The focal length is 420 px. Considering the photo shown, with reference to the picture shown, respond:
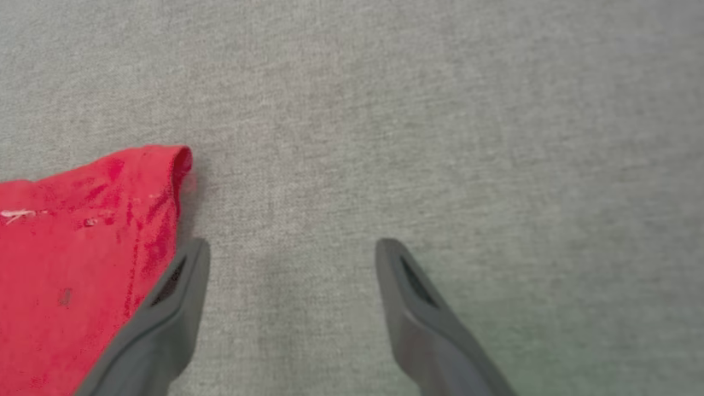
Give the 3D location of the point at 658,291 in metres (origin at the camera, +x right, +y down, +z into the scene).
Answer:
(0.076, 0.024, 0.113)

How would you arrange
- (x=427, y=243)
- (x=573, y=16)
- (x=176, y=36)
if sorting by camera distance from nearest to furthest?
(x=427, y=243), (x=573, y=16), (x=176, y=36)

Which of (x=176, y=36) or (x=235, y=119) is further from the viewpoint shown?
(x=176, y=36)

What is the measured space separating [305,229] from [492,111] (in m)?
0.069

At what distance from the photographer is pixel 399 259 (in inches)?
3.91

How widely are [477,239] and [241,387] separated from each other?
0.080 m

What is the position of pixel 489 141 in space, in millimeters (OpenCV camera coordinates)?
(41, -17, 136)

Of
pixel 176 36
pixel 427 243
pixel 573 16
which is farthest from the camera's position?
pixel 176 36

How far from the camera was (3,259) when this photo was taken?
5.70 inches

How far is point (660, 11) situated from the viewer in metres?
0.147

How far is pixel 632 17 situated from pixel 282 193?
125 millimetres

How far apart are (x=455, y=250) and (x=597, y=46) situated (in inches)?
3.19

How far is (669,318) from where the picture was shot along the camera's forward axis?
0.360 feet

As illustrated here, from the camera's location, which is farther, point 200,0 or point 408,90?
point 200,0

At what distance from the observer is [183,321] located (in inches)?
3.02

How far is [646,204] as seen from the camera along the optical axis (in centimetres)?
12.2

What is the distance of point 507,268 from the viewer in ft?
0.392

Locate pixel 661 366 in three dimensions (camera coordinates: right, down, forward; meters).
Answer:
(0.074, 0.040, 0.106)

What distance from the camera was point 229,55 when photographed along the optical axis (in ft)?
0.566

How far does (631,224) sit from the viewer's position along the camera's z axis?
120mm

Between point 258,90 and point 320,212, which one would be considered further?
point 258,90

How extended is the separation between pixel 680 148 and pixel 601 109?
2.3 cm
